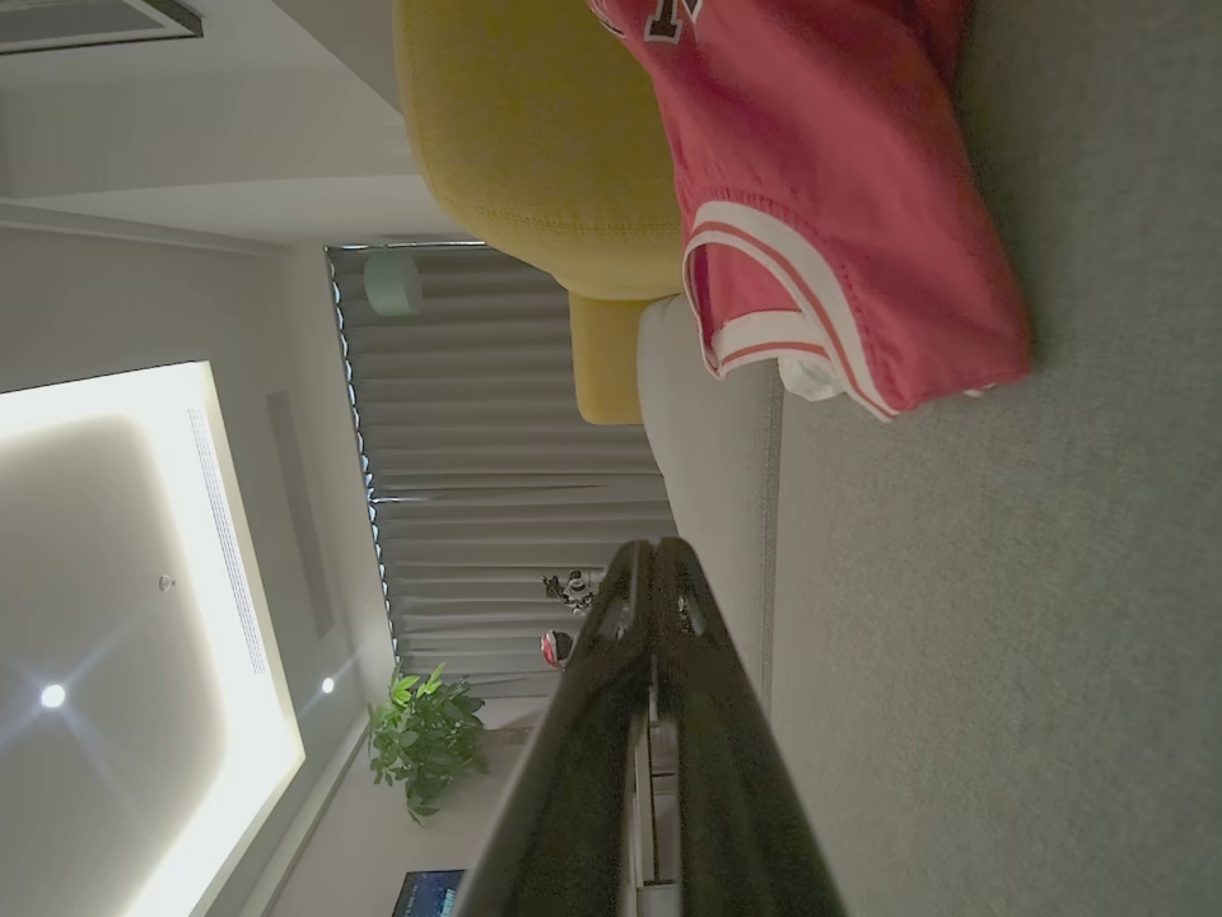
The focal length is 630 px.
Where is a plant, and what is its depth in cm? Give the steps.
Position in the image: (424, 724)
Opposite edges: (390, 691), (457, 777)
Size in pixels = sqrt((457 - 390)^2 + (777 - 691)^2) = 109 px
Actual size ≈ 62.1 cm
Depth = focal length * actual size / size in pixels = 630 * 62.1 / 109 = 358.9 cm
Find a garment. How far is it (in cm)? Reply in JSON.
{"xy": [848, 278], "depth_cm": 19.7}
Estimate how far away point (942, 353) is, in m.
0.173
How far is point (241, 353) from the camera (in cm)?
321.4
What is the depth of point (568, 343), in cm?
381.6
